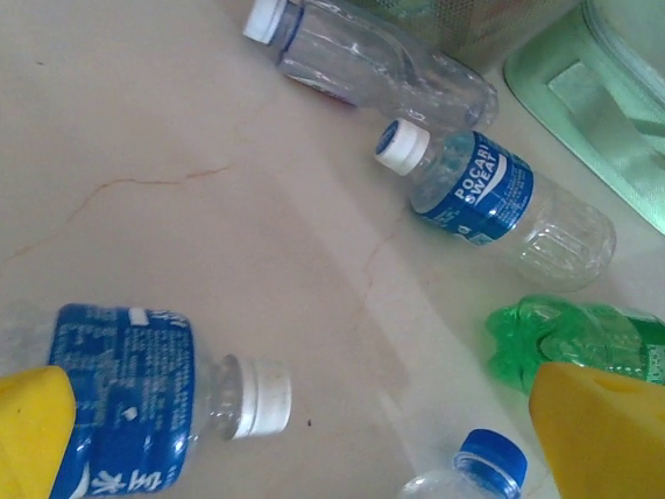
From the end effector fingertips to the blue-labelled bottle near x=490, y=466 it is 17.1 centimeters.
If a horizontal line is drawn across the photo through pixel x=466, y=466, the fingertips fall above it.
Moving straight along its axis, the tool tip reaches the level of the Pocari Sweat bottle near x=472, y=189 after 17.7 centimeters.
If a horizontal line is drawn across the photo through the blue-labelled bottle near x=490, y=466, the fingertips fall above it.
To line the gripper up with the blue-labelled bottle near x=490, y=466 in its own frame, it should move 9.1 centimeters right and 12.5 centimeters down.
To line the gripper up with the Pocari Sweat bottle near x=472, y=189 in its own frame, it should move 10.1 centimeters right and 2.7 centimeters down.
